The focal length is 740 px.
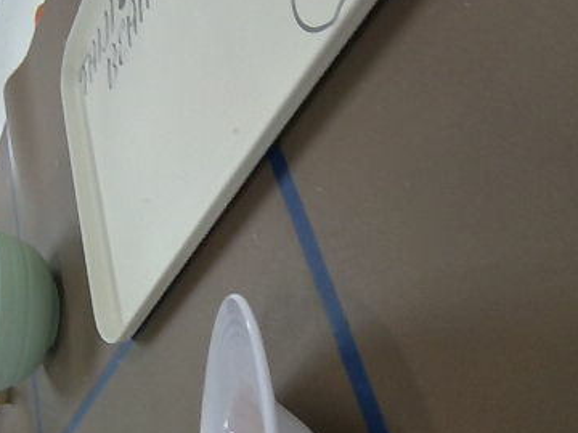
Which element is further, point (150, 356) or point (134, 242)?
point (134, 242)

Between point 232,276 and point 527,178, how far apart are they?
17.2 centimetres

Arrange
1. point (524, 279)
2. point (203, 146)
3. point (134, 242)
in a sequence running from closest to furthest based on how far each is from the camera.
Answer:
1. point (524, 279)
2. point (203, 146)
3. point (134, 242)

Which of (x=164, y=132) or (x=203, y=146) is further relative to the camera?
(x=164, y=132)

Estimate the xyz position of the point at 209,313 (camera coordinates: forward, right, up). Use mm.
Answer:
(375, -41, -50)

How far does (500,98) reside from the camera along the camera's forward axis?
23.5cm

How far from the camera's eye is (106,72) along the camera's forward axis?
20.90 inches

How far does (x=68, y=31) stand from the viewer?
62.5cm

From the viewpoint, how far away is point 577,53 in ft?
0.70

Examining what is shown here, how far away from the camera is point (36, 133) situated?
687 mm

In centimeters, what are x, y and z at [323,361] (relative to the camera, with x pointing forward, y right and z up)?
(29.5, 1.4, -5.8)

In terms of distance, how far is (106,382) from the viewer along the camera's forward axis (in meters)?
0.48

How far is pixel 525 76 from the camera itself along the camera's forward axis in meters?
0.23

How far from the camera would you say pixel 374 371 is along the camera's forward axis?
269mm

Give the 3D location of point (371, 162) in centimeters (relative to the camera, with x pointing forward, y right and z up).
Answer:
(28.2, 3.1, 2.0)

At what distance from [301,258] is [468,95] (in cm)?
10.3

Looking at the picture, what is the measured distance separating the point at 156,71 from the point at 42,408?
31.5cm

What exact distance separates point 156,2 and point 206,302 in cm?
20.3

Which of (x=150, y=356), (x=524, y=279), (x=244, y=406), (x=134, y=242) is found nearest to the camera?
(x=524, y=279)

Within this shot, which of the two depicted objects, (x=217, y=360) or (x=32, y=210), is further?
(x=32, y=210)

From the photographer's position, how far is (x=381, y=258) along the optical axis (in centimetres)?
27.3

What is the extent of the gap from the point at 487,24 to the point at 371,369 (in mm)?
124

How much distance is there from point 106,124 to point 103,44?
6.7 centimetres
